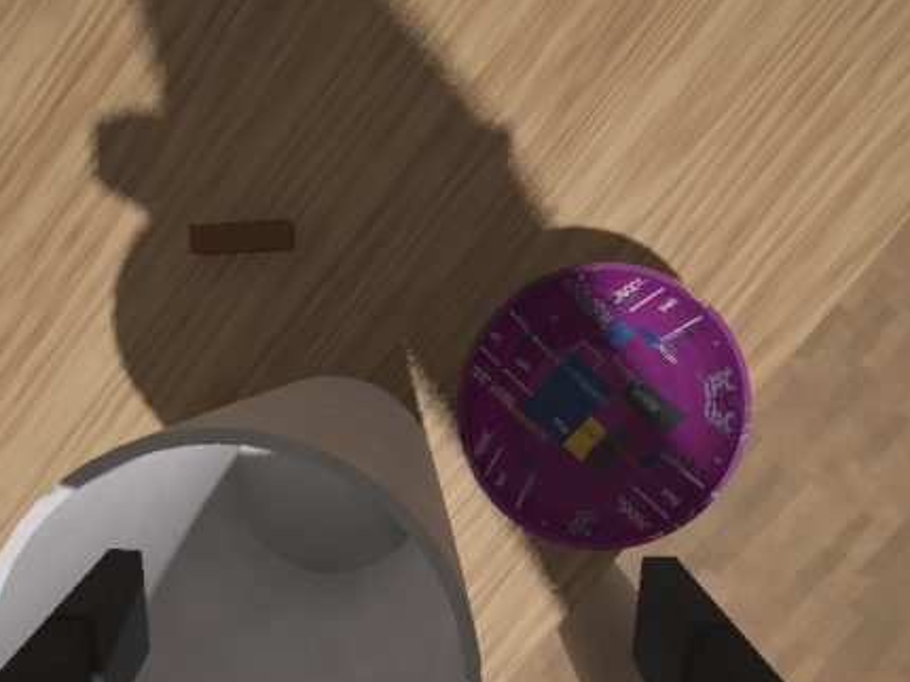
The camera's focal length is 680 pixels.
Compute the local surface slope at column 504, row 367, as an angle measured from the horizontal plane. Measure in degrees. Approx. 45 degrees.
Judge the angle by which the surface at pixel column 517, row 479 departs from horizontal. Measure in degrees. Approx. 50 degrees.
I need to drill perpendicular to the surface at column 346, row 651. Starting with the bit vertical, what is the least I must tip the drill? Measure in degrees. Approx. 88 degrees.
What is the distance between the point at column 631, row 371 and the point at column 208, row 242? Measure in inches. Approx. 9.7 in.
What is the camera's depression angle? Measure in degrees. Approx. 86 degrees.
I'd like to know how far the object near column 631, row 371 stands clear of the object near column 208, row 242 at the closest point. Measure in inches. Approx. 4.5 in.
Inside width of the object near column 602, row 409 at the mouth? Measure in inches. Approx. 5.5 in.
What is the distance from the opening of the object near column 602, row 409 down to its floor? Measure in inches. Approx. 1.9 in.
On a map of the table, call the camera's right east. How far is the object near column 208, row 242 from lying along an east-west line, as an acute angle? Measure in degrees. Approx. 3 degrees.
